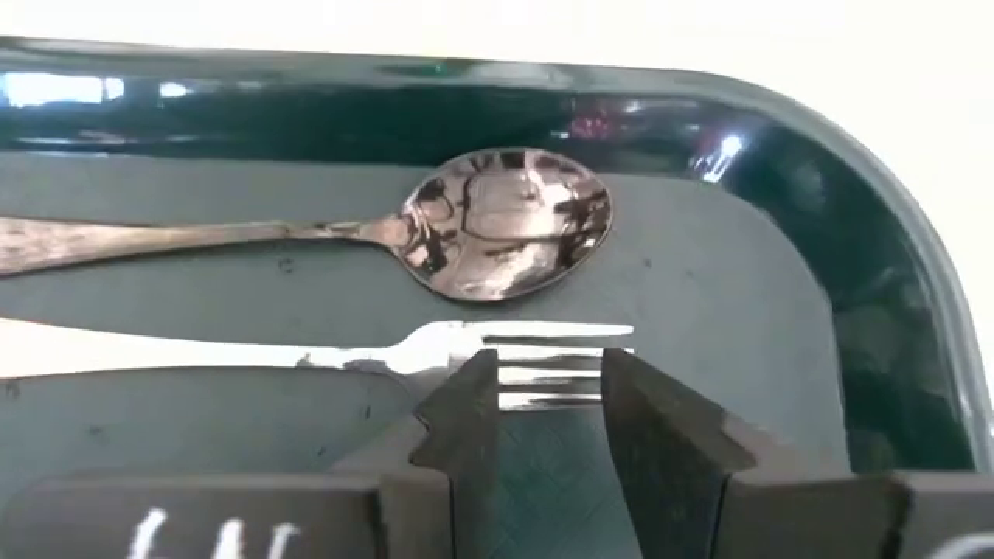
Query: If crop_x is updated from the spoon at (499, 224)'s center x to the fork at (47, 350)'s center x, does the crop move toward the left or right?
Result: left
Query: To crop this photo so the spoon at (499, 224) is cut out but the fork at (47, 350) stays in, which side should be trimmed: left or right?
Result: right
